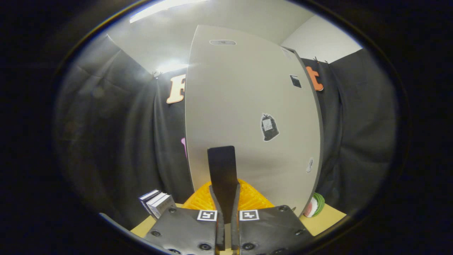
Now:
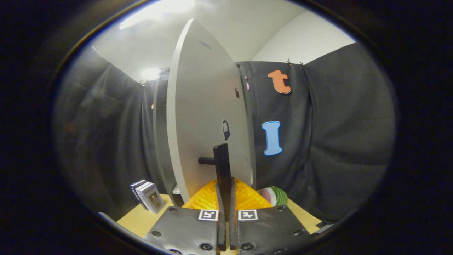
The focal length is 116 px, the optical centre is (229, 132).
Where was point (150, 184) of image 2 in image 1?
[166, 196]
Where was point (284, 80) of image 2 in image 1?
[316, 77]
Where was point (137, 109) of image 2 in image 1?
[149, 104]
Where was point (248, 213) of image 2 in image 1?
on the gripper
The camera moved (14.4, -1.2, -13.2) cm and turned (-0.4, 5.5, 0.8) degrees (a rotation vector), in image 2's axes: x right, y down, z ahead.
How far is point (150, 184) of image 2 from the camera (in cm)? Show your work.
Match in image 1: (166, 196)
Lens distortion: too large to triangulate
Depth: about 54.3 cm
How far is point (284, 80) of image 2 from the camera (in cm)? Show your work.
Match in image 1: (316, 77)
Lens distortion: too large to triangulate
Depth: about 80.3 cm
